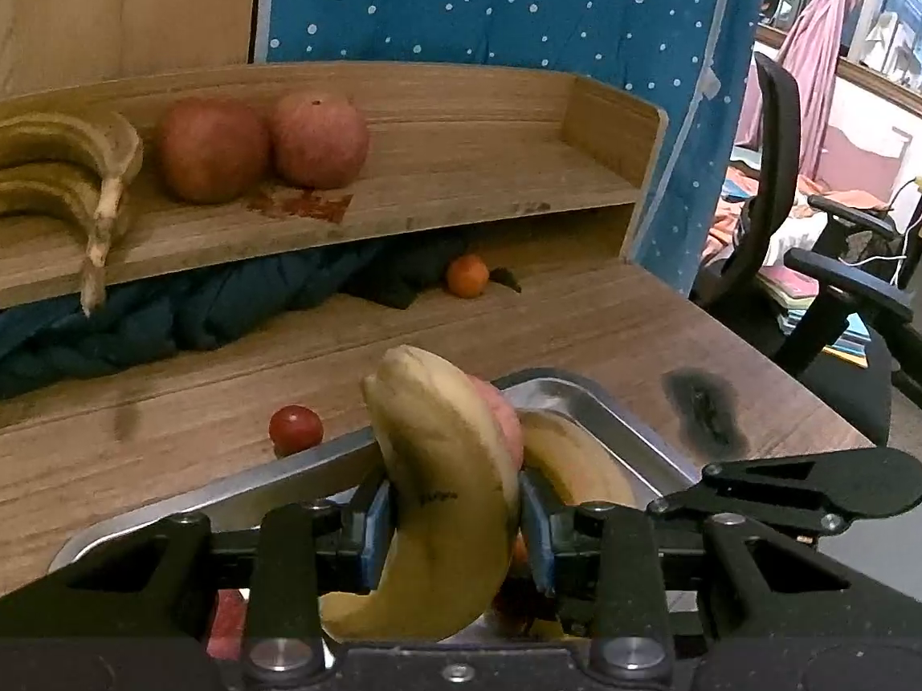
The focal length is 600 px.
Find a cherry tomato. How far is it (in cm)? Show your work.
Position in the image: (295, 428)
Opposite edges: (269, 437), (321, 419)
Size in the image = sqrt((321 - 269)**2 + (437 - 419)**2) = 55 px
Real size ~ 2.6 cm
Distance = focal length * real size / size in the image = 600 * 2.6 / 55 = 28.4 cm
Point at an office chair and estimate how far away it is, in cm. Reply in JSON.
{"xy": [805, 266], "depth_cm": 79.1}
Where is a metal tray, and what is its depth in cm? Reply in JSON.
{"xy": [605, 418], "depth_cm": 32.2}
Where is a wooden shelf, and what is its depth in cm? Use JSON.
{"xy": [452, 193], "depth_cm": 39.2}
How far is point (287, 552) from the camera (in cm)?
8.4
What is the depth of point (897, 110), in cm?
174.7
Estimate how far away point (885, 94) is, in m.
1.771
